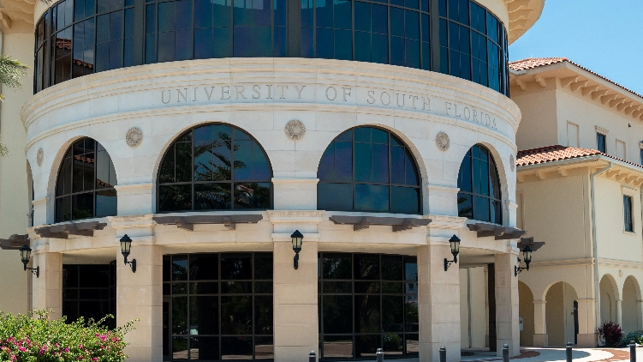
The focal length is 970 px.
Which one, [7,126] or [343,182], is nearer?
[343,182]

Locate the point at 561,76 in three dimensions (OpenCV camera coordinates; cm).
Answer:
(958, -416, 3827)

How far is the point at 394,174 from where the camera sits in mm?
26369

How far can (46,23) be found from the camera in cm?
2968

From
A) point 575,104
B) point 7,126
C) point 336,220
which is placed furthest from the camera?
point 575,104

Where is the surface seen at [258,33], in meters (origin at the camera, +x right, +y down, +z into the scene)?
(-1.68, -3.90, 25.60)

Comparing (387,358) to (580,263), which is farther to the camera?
(580,263)

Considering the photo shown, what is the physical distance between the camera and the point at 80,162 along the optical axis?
90.5 feet

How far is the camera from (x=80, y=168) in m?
27.6

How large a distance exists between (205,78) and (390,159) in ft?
18.0

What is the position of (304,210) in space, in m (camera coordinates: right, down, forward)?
(-0.43, 0.75, 24.78)

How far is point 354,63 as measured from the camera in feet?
83.8

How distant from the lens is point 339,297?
27.1 meters

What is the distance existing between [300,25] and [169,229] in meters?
6.38

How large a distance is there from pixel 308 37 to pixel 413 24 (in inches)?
131

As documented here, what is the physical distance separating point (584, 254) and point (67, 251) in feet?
62.2

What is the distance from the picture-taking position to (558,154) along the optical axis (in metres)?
36.7

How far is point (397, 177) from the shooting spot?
26.4 metres

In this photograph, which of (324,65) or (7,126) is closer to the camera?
(324,65)

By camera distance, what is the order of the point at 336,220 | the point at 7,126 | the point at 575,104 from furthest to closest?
the point at 575,104, the point at 7,126, the point at 336,220

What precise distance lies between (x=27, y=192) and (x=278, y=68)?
40.4ft

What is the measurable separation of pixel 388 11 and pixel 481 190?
6.09 meters

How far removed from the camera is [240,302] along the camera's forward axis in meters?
26.7
